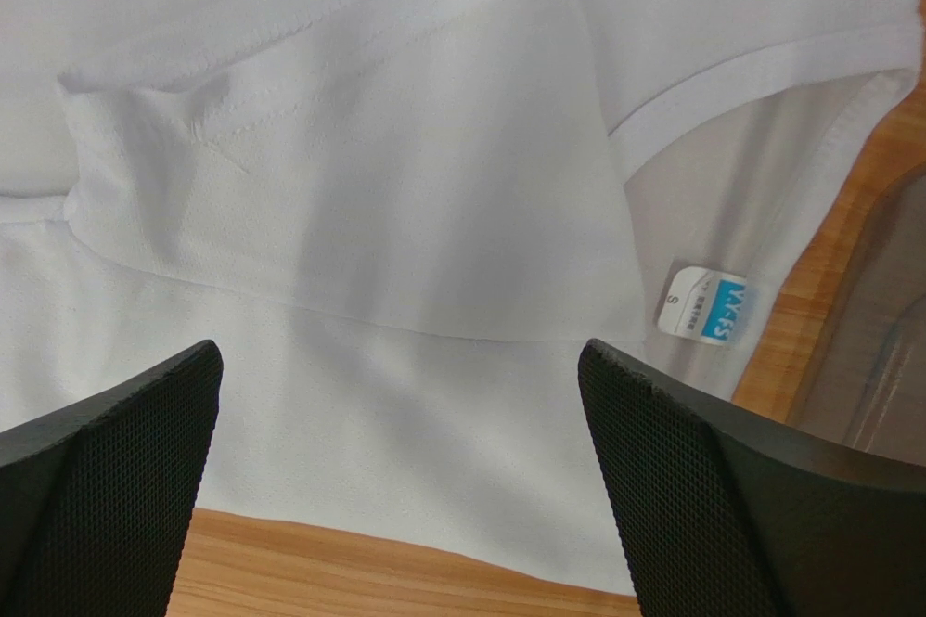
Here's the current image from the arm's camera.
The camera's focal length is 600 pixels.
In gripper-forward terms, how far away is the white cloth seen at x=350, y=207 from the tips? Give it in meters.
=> 0.062 m
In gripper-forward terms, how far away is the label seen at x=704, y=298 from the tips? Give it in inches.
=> 1.8 in
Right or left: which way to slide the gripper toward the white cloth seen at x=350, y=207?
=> left
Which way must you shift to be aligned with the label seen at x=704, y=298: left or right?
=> right
